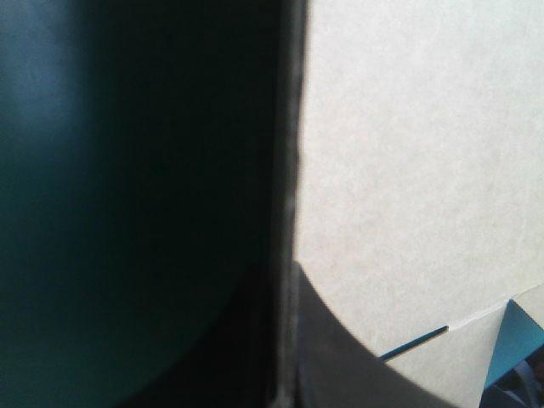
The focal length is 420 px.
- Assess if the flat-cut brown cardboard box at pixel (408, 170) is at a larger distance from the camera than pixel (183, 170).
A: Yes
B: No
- A
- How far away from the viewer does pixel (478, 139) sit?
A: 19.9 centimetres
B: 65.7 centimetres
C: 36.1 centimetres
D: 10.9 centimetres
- A
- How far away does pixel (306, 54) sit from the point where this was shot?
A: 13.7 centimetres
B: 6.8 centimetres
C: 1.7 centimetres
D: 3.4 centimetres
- A
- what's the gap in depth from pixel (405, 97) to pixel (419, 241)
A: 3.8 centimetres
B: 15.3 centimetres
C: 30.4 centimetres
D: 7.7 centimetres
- A
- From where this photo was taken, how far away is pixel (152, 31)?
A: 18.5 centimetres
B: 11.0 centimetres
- B
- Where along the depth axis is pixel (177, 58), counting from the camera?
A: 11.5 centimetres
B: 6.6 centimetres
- A
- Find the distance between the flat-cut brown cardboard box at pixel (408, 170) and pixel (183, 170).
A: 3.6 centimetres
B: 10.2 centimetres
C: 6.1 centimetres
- B
